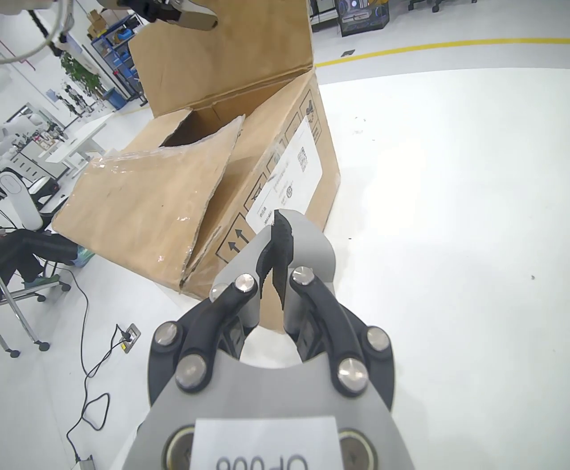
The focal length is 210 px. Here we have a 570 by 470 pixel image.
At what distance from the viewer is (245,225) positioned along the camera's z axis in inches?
6.47

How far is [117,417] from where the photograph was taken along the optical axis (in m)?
0.87

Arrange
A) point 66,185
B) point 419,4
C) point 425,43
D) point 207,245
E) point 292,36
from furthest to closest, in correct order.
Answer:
1. point 66,185
2. point 419,4
3. point 425,43
4. point 292,36
5. point 207,245

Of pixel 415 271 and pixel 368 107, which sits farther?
pixel 368 107

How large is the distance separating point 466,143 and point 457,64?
177.1 cm

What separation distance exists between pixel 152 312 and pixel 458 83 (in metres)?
1.47

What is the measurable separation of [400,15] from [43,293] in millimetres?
4569

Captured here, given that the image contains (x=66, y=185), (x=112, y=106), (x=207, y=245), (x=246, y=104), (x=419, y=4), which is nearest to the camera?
(x=207, y=245)

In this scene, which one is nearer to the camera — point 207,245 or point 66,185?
point 207,245

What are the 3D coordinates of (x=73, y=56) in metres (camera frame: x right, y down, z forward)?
(-4.544, -3.814, 4.332)

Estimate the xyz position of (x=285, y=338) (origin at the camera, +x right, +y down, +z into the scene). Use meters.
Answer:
(0.010, 0.125, 0.234)

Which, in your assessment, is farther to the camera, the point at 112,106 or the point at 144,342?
the point at 112,106

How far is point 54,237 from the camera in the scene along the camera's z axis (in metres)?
1.58

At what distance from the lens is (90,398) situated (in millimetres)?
970

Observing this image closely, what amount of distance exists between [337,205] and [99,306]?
169.5cm

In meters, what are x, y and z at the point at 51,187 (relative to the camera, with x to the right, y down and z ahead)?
(-3.850, -0.660, 3.462)

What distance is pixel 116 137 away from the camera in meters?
3.84

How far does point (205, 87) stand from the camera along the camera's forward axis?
11.04 inches

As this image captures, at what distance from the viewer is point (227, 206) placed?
0.15 metres

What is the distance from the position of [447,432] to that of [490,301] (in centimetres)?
11.5

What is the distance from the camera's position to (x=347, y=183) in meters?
0.32

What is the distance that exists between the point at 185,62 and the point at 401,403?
44.3 cm

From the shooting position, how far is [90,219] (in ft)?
0.71
